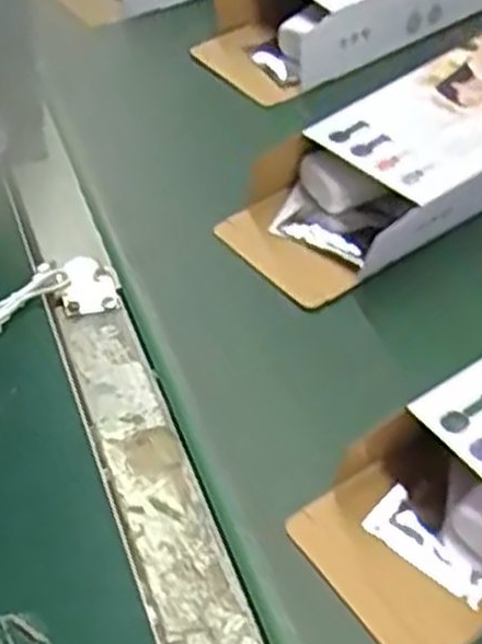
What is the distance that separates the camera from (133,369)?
468mm

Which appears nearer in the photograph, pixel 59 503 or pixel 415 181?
pixel 59 503

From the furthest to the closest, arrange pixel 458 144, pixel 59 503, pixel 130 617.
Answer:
pixel 458 144 > pixel 59 503 > pixel 130 617

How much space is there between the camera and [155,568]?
38.5 centimetres

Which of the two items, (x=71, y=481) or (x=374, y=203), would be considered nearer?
(x=71, y=481)

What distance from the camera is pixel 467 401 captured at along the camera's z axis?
400 mm

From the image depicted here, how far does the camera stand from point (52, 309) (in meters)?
0.486

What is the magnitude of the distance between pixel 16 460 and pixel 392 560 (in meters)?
0.185

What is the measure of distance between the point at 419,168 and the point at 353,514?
0.724 ft

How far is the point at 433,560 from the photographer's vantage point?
395mm

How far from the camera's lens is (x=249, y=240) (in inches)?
21.59

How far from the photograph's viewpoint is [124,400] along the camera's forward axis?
1.486 feet

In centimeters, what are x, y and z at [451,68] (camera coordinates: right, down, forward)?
(14.0, -16.7, 58.8)

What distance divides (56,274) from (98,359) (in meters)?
0.062

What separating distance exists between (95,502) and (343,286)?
0.202 m

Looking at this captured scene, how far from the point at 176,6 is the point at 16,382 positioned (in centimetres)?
42.2

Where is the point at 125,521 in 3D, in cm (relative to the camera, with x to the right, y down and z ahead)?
(-5.4, 9.4, 40.0)

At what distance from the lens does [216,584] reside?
0.383 metres

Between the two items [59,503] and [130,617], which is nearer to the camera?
[130,617]

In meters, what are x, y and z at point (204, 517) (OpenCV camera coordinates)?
(-0.018, 0.093, 0.407)

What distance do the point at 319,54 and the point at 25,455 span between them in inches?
15.22

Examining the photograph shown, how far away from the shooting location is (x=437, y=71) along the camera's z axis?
1.908 feet

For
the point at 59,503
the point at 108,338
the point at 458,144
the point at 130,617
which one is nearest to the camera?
the point at 130,617
